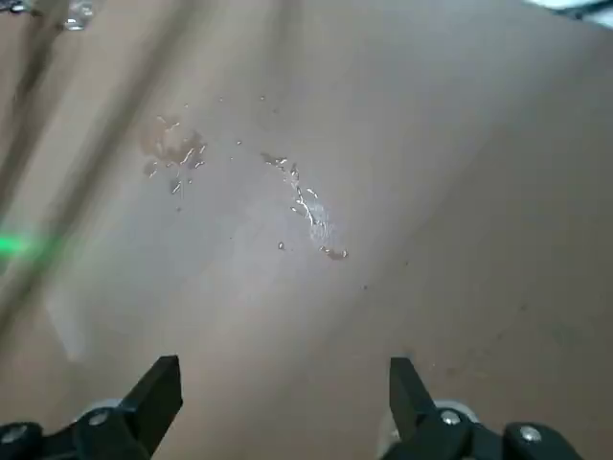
Q1. Calculate the distance from the spot at (36, 49) to the spot at (365, 266). I need it in meters.
A1. 1.094

Q2. Quick sanity check: the spot at (36, 49) more than 0.42 m out from the camera? True or false?
A2. True.

Q3. How far off is the spot at (312, 125) from whoever took this picture in meters?
A3. 0.513

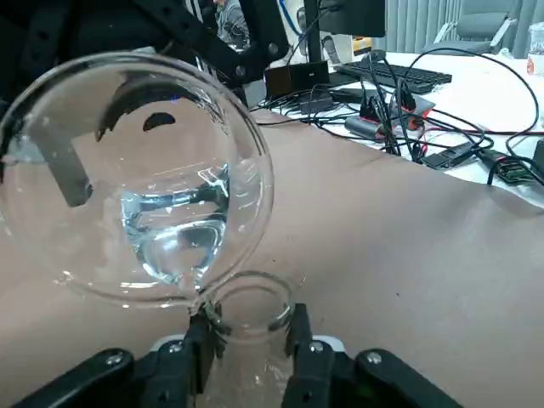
Q4. Calculate the distance from the spot at (531, 186) to the spot at (171, 96). I need it in meters.
A4. 0.483

Q5. Quick sanity check: the spot at (171, 96) more than 0.3 m out from the camera? True or false?
A5. False.

Q6. How far off is the spot at (131, 281) from whoever took this picture in meters?
A6. 0.162

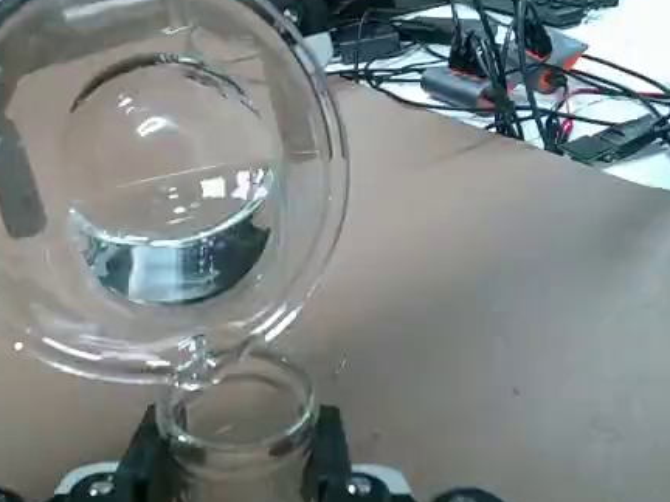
Q7. Calculate the distance from the spot at (431, 216) to the spot at (185, 462). I need it in meters.
A7. 0.375

Q8. Quick sanity check: the spot at (96, 318) more than 0.11 m out from the camera? True or false?
A8. True.

Q9. How far off is the spot at (51, 457) from whoever took this picture in meters?
A9. 0.324

